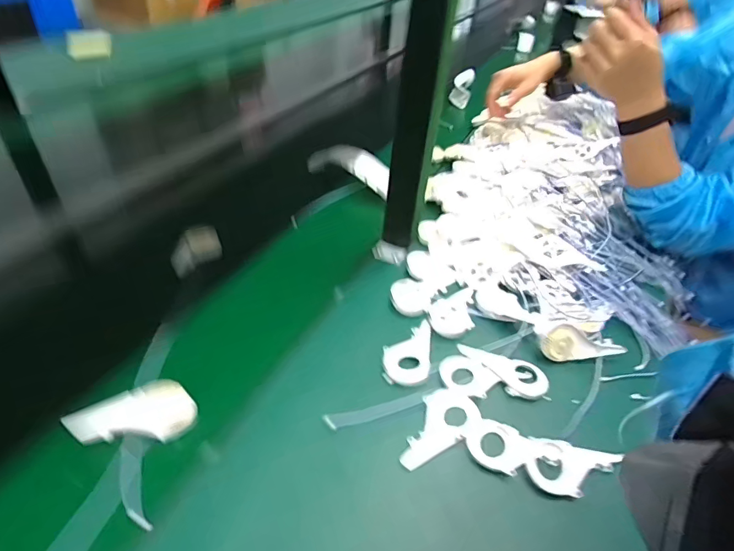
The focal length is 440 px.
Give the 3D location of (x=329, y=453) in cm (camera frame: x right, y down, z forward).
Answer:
(-4.0, 18.8, 46.2)

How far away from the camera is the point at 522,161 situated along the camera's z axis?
0.787m

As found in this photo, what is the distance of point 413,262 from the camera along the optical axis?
1.940ft

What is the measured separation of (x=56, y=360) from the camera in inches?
26.92

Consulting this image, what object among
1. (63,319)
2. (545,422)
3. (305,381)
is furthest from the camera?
(63,319)

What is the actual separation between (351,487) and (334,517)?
0.103 feet

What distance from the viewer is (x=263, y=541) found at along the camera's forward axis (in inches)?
16.50

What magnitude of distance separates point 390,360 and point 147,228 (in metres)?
0.602

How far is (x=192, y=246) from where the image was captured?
1.950ft

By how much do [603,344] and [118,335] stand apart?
0.770m

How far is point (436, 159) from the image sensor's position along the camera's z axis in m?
0.902

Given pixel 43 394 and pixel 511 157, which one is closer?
pixel 43 394

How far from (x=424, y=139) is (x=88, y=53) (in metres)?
1.327

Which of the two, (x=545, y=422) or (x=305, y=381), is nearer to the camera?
(x=545, y=422)

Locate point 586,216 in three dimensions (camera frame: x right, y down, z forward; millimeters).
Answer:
(355, -95, 704)

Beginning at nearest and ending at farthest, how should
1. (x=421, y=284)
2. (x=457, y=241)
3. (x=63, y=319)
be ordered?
(x=421, y=284), (x=457, y=241), (x=63, y=319)

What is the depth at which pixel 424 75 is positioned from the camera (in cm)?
47.4

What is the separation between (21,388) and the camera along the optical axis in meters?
0.632

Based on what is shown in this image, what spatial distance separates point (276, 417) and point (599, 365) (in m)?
0.357

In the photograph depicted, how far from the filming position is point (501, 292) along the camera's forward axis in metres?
0.560

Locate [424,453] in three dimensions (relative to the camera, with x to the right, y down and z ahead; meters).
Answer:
(0.052, 0.162, 0.395)

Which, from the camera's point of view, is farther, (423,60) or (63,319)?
(63,319)

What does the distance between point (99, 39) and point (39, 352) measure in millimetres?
1165
